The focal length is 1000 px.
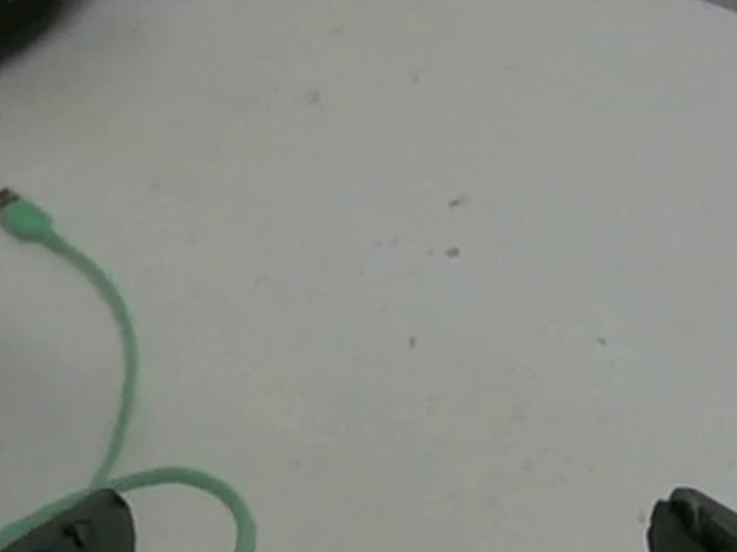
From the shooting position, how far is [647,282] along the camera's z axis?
0.395 m

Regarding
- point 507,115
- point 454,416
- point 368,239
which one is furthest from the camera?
point 507,115

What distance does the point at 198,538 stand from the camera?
331mm

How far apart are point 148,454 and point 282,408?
0.164 feet

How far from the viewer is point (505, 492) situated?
1.115 ft

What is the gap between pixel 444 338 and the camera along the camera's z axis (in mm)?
380

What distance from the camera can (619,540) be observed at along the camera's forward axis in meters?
0.328

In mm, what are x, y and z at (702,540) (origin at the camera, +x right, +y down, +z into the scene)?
(43, 34, 124)

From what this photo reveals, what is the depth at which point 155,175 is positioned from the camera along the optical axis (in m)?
0.432

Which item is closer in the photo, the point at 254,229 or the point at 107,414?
the point at 107,414

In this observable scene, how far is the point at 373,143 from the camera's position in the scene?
17.44 inches

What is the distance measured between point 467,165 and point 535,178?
0.030 m

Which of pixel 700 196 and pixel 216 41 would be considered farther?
pixel 216 41

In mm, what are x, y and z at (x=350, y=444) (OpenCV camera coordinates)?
(-6, 60, 352)

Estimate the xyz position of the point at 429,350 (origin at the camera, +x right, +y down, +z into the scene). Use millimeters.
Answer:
(23, 29, 376)

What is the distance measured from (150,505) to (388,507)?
8.2 cm

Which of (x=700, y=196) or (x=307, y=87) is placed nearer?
(x=700, y=196)

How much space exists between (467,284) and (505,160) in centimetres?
7.0

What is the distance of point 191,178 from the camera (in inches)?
16.97

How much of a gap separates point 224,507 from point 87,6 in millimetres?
280

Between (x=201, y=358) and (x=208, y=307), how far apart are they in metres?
0.023

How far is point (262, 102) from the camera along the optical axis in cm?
45.9

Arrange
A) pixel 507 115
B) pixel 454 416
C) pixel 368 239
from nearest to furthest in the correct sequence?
pixel 454 416
pixel 368 239
pixel 507 115
